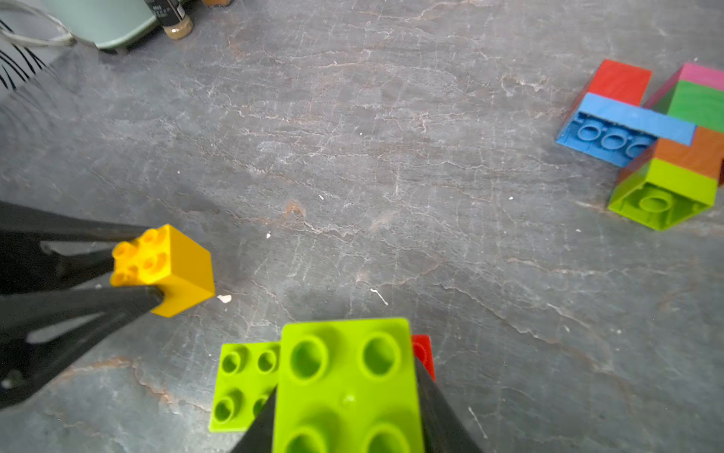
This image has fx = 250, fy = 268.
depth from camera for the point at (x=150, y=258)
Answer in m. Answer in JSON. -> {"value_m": 0.135}
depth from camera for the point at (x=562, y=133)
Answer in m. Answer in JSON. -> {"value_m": 0.203}
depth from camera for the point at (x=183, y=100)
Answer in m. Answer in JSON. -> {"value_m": 0.296}
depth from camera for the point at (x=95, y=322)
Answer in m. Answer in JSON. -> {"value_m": 0.130}
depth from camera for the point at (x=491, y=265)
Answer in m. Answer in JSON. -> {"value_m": 0.177}
